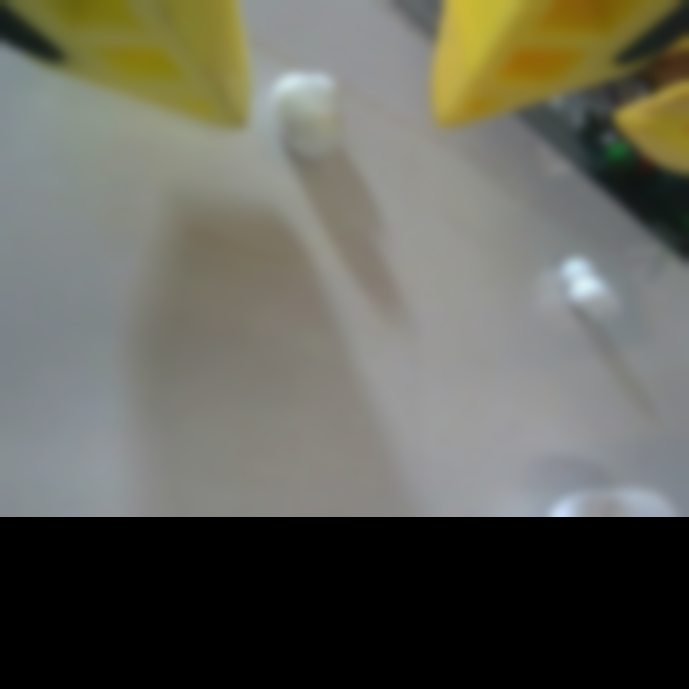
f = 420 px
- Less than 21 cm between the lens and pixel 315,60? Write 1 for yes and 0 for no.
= 1
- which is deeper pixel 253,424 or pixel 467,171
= pixel 467,171
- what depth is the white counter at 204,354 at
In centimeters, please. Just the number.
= 7.4
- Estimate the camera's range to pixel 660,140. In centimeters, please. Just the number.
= 11.6
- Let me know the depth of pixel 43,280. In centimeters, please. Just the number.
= 6.3
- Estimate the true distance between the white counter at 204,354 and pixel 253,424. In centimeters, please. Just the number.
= 1.5
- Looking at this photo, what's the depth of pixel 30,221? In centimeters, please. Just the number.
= 6.6
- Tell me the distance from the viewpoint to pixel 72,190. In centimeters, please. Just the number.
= 7.2
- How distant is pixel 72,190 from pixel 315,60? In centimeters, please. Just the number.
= 8.9
